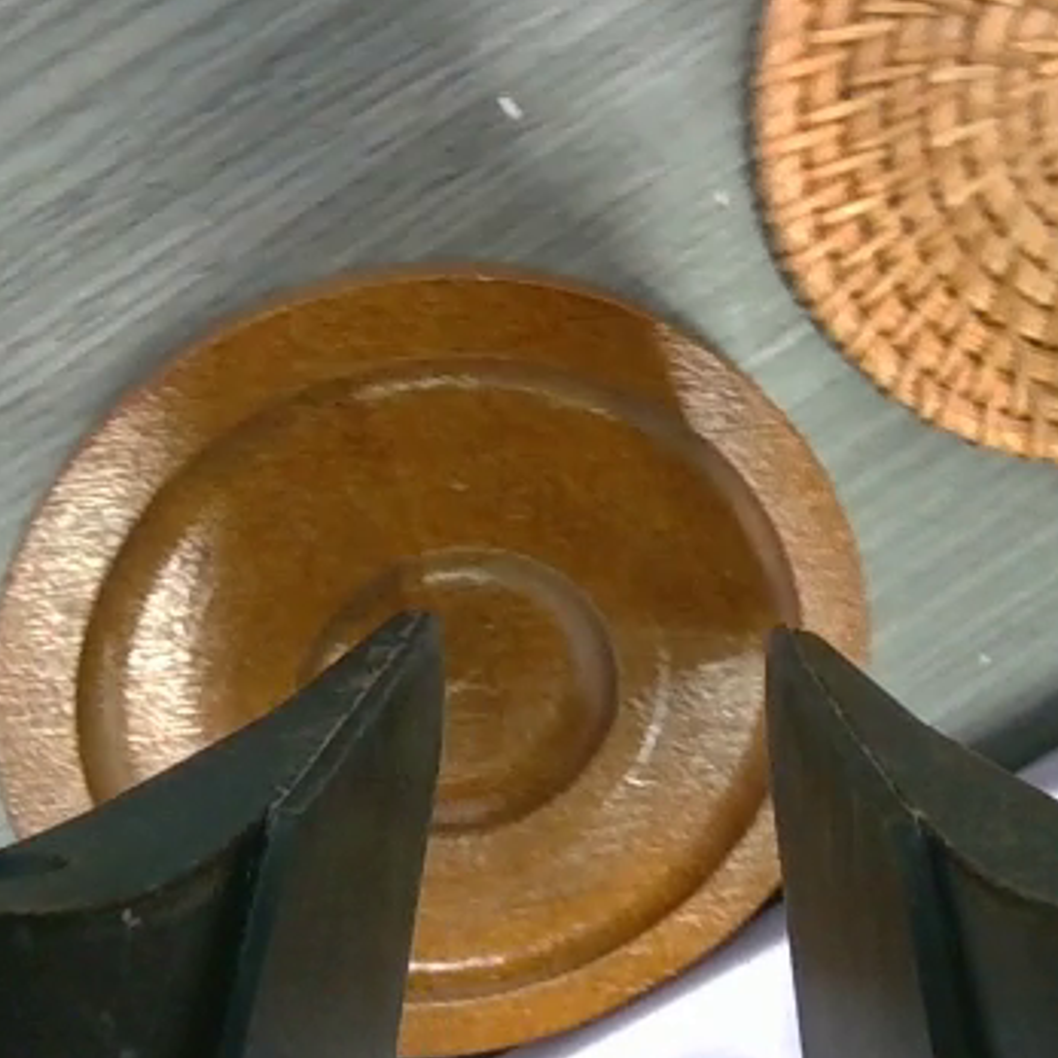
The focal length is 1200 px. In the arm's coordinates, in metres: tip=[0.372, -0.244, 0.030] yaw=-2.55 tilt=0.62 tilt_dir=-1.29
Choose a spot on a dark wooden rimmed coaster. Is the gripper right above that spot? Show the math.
Dark wooden rimmed coaster: pixel (434, 565)
Spot straight below the gripper: (590, 630)
Gap right in the picture ≈ -0.019 m
Gap up in the picture ≈ 0.011 m
Picture right, in the arm's axes = (cos(yaw), sin(yaw)) = (cos(-2.55), sin(-2.55)) = (-0.830, -0.558)
Picture up, in the arm's axes = (-sin(yaw), cos(yaw)) = (0.558, -0.830)
Move = gap right × picture right + gap up × picture up = -0.019 × (-0.830, -0.558) + 0.011 × (0.558, -0.830) = (0.022, 0.001) m
Goal = tip + move = (0.372, -0.244) + (0.022, 0.001) = (0.394, -0.243) m
Length of the move = √(0.022² + 0.001²) = 0.022 m
Lined up (within 0.02 m)? 0.022 ≥ 0.02, so no
